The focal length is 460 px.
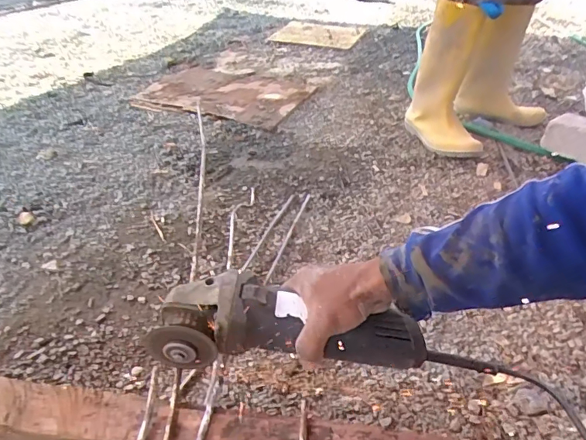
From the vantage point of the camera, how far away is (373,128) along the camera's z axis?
4.222 ft

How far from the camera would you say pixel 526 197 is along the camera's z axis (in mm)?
378

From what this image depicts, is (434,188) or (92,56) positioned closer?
(434,188)

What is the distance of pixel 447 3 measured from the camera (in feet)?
3.56

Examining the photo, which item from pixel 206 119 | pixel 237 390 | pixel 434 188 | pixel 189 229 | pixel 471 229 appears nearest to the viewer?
pixel 471 229

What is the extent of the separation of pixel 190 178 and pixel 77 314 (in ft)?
1.33

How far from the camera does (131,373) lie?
56.5 centimetres

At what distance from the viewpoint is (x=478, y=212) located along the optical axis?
406mm

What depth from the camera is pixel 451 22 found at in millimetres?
1088

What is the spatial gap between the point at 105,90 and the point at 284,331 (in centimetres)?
116.0

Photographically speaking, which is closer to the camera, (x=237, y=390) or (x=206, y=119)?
(x=237, y=390)

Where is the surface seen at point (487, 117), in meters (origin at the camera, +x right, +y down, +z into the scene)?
(0.579, -0.306, 1.362)

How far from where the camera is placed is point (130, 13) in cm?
197.9

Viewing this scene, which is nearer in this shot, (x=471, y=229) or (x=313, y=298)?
(x=471, y=229)

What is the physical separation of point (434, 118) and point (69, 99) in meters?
1.00

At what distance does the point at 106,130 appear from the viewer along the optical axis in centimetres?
111.8

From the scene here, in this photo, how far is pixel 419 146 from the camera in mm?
1219

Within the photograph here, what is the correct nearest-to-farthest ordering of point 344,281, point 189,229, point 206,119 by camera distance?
point 344,281 → point 189,229 → point 206,119

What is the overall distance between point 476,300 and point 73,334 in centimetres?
51.0

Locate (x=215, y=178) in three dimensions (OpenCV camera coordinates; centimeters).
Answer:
(-16.8, -9.0, 99.1)

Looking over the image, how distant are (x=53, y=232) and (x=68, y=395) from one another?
44.0cm

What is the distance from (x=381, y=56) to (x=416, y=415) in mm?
1730

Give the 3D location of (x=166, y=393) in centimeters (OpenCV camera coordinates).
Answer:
(-15.3, 21.1, 55.4)
